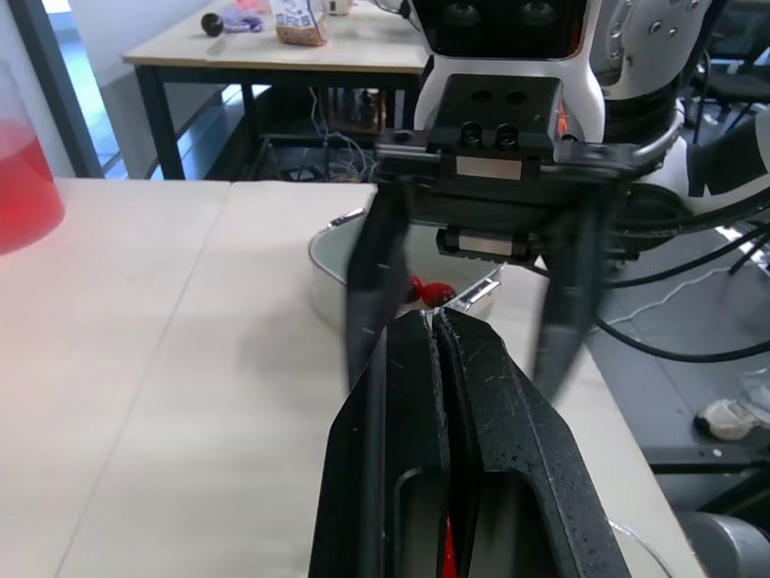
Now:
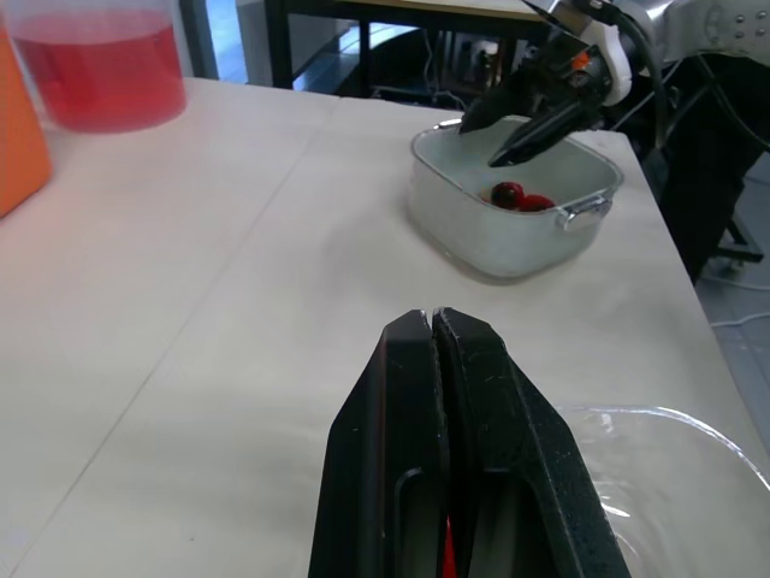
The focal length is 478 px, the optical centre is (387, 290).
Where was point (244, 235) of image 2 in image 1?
[150, 362]
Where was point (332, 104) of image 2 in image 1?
[224, 192]
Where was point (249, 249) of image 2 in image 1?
[158, 379]
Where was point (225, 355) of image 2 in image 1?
[148, 513]
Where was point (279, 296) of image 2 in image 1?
[197, 429]
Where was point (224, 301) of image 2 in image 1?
[138, 447]
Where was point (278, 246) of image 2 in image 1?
[188, 369]
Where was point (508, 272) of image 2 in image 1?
hidden
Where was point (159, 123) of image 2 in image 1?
[36, 239]
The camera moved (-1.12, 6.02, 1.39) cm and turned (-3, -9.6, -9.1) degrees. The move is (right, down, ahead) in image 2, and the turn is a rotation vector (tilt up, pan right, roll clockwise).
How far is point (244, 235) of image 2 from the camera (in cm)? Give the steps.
Same point in image 1: (150, 362)
Lens distortion: small
Without the rotation = (150, 362) rotated by (3, 9.6, 9.1) degrees = (238, 303)
Shift in y = 303 - 235 = 68 px
Pixels from centre = 303 - 290 = 13 px
Depth = (focal length * move down - pixels from centre * move ahead) / shift = (478 * 6.02 - 13 * 1.39) / 68 = (2877.56 - 18.07) / 68 = 2859.49 / 68 = 42.1 cm
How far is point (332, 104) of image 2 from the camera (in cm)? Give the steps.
Same point in image 1: (224, 192)
Lens distortion: small
Without the rotation = (224, 192) rotated by (3, 9.6, 9.1) degrees = (326, 152)
Shift in y = 152 - 104 = 48 px
Pixels from centre = 152 - 290 = -138 px
Depth = (focal length * move down - pixels from centre * move ahead) / shift = (478 * 6.02 - (-138) * 1.39) / 48 = (2877.56 - (-191.82)) / 48 = 3069.38 / 48 = 63.9 cm
